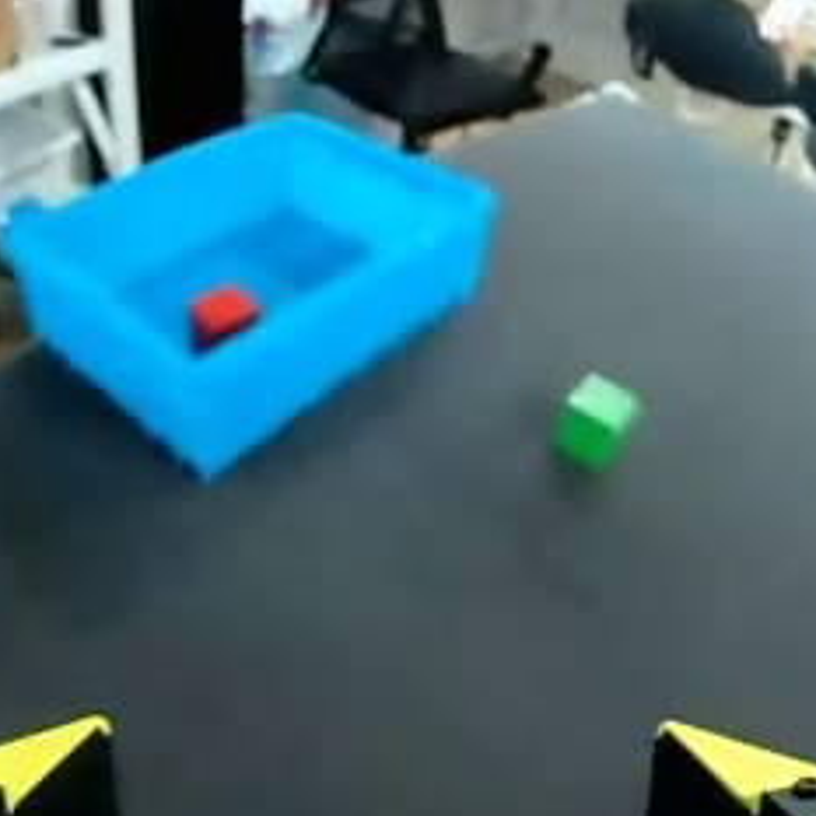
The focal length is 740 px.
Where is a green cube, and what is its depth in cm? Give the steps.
Position in the image: (604, 411)
Endpoints: (577, 459), (615, 383)
Size in the image = sqrt((615 - 577)^2 + (459 - 383)^2) = 85 px
Real size ≈ 4.4 cm
Distance from the camera = focal length * real size / size in the image = 740 * 4.4 / 85 = 38.3 cm
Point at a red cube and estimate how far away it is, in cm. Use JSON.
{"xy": [222, 313], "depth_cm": 37.4}
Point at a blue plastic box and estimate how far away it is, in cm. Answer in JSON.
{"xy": [260, 201], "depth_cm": 48.0}
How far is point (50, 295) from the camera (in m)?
0.344
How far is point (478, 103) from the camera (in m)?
1.555
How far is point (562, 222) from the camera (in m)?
0.548
